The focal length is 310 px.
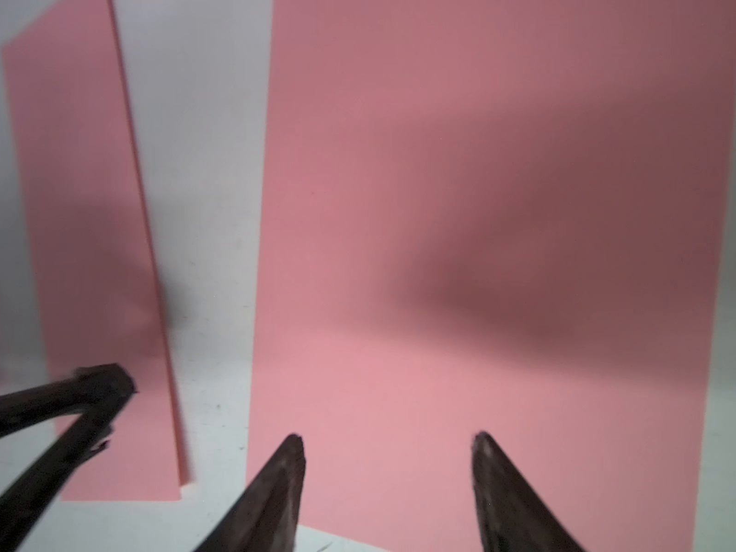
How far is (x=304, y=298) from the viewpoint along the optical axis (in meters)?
0.167

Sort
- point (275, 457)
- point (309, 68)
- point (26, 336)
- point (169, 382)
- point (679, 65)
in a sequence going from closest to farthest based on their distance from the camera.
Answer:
point (275, 457), point (679, 65), point (309, 68), point (169, 382), point (26, 336)

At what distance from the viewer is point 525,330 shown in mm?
137

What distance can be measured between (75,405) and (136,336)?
68 mm

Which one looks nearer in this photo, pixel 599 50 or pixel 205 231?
pixel 599 50

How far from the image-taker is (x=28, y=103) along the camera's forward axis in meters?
0.224

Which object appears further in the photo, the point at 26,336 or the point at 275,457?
the point at 26,336

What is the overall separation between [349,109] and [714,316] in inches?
7.11

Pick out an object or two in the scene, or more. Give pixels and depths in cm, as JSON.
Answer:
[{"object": "wide sheet", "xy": [492, 215], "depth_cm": 14.0}]

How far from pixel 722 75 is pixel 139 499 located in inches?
14.05

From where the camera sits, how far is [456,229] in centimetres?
14.4

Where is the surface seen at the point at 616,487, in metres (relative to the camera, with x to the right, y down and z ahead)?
(0.106, 0.084, 0.127)

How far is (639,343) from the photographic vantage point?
0.407 ft

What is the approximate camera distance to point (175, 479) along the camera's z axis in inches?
7.53

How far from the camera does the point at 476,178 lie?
0.465 feet

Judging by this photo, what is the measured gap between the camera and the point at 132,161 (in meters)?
0.199

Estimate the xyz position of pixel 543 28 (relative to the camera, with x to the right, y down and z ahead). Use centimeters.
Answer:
(7.9, -10.3, 13.3)

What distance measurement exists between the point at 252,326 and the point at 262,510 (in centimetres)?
11.0
